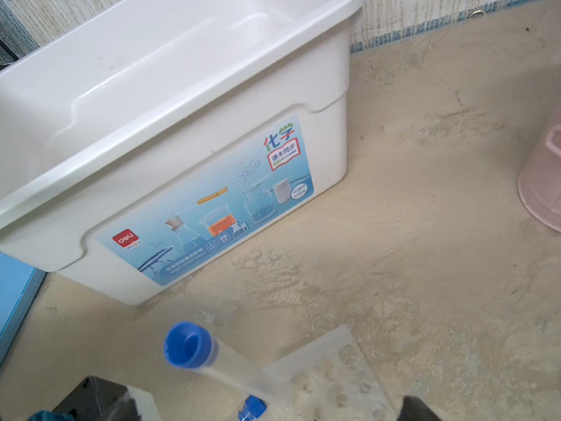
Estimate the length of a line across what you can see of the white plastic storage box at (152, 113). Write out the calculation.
Real size ~ 26.1 cm
Edge pixels: (95, 17), (231, 246)
Size in the image = sqrt((231 - 95)**2 + (246 - 17)**2) = 266 px
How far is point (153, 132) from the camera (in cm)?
19.0
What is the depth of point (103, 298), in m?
0.36
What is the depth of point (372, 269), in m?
0.28
